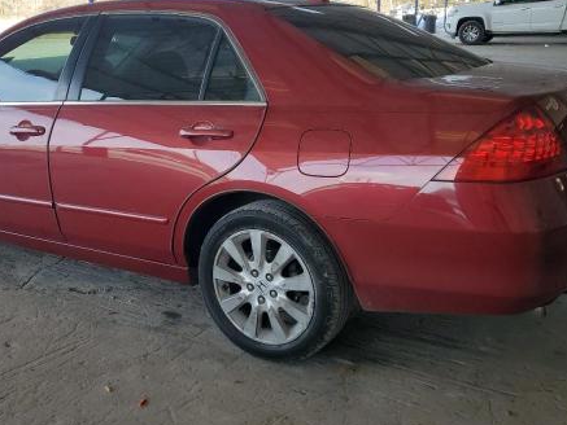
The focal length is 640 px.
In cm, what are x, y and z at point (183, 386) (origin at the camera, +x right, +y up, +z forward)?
(-41, -72, 266)

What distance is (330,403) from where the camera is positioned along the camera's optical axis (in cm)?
255

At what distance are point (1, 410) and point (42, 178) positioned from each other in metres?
1.21

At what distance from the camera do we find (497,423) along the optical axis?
2445mm

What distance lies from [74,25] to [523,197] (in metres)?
2.37

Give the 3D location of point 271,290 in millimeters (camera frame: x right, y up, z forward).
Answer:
(-51, -332, 2748)

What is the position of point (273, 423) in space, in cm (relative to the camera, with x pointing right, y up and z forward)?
(-4, -79, 244)

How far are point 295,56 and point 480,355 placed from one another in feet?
5.03

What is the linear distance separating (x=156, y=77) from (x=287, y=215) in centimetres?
96

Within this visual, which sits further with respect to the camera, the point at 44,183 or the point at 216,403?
the point at 44,183

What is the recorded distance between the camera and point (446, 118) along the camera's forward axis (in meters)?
2.33

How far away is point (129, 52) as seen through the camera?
3085 millimetres

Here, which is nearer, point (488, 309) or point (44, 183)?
point (488, 309)

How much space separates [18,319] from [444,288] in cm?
210

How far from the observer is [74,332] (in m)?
3.09

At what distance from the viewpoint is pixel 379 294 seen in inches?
100

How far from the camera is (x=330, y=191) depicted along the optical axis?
247 centimetres

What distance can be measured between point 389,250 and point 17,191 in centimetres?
205

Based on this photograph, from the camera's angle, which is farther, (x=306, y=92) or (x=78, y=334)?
(x=78, y=334)

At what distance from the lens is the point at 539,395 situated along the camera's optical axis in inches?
103

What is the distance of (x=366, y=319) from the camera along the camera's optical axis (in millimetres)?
3233
